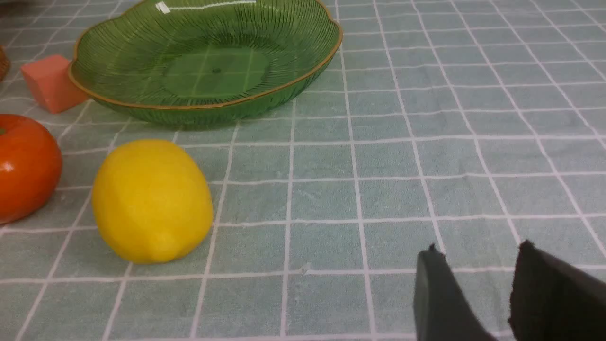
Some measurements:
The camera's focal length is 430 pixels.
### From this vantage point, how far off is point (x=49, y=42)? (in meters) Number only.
0.516

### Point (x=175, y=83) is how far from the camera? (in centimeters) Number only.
43.2

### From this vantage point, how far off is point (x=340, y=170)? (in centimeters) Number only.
32.4

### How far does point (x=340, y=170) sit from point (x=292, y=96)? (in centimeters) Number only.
9.3

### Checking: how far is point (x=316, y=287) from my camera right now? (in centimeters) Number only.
25.0

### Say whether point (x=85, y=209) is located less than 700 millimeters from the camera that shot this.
yep

